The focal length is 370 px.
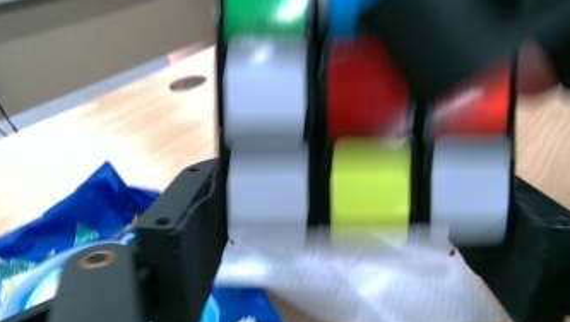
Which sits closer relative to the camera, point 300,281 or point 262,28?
point 262,28

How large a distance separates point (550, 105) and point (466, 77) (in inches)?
12.76

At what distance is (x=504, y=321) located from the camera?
6.60 inches

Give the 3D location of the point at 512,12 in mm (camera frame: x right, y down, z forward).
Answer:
(39, -25, 62)

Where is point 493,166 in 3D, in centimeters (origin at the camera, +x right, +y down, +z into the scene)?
(4.4, 0.1, 7.7)

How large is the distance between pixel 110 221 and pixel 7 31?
4.677 feet

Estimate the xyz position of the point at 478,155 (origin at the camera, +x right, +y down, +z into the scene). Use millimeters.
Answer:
(41, -1, 77)

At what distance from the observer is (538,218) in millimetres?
65

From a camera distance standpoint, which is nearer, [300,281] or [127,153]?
[300,281]

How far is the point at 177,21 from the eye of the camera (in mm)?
1753

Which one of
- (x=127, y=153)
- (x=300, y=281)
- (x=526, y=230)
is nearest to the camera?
(x=526, y=230)

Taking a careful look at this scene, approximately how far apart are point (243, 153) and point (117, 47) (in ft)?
5.606

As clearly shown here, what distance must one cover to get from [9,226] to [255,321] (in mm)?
242

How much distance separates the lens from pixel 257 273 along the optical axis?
189mm

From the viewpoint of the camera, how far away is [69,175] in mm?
339

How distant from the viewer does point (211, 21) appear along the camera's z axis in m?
1.880

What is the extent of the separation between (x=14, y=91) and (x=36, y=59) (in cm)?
13.9

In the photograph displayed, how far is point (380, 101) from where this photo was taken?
0.077 meters

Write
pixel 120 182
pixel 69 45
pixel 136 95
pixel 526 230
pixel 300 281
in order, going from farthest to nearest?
pixel 69 45 > pixel 136 95 > pixel 120 182 > pixel 300 281 > pixel 526 230

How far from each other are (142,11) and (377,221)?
1782mm

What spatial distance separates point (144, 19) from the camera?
1638 mm

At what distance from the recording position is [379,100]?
7.7 centimetres

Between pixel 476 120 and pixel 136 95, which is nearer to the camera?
pixel 476 120
